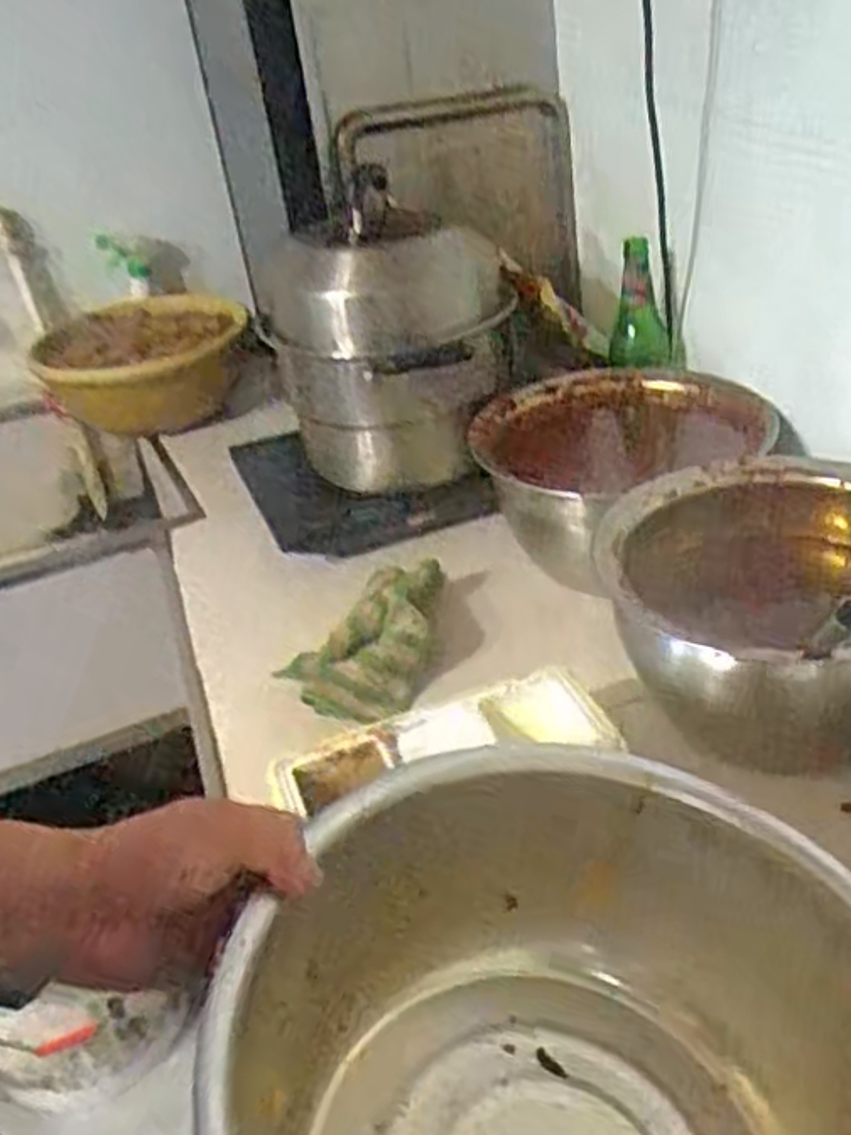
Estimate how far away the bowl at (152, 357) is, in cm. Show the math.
Edge pixels: (28, 362), (245, 340)
Actual size ≈ 31.1 cm
Apparent size = √((245 − 28)² + (362 − 340)²) = 218 px
Focal length ≈ 1060 px
Depth = focal length × actual size ÷ apparent size = 1060 × 31.1 ÷ 218 = 151.2 cm
